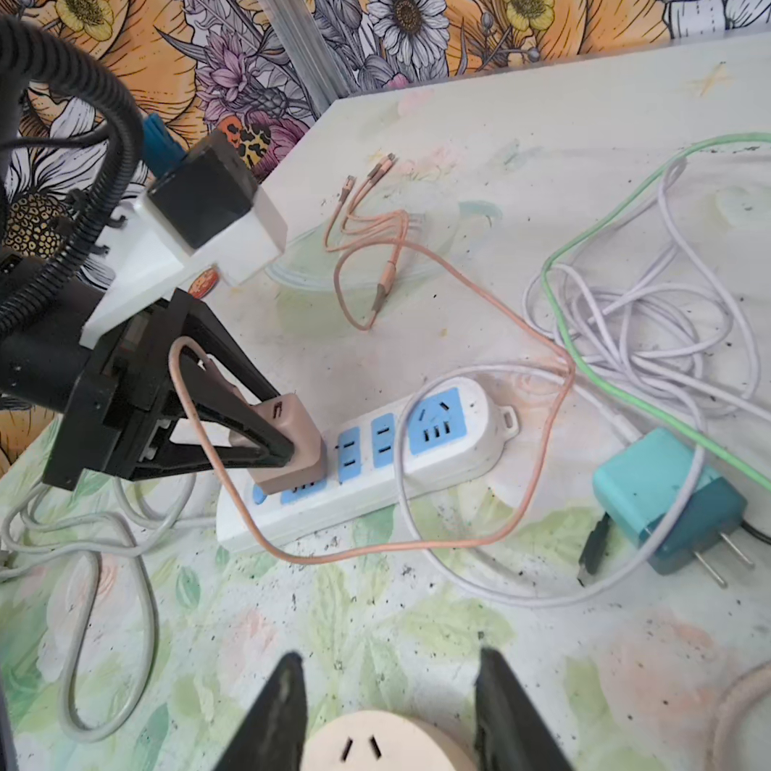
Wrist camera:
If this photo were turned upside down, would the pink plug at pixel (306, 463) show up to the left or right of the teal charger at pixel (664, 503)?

Right

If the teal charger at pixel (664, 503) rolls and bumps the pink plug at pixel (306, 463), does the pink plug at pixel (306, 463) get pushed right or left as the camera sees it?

Left

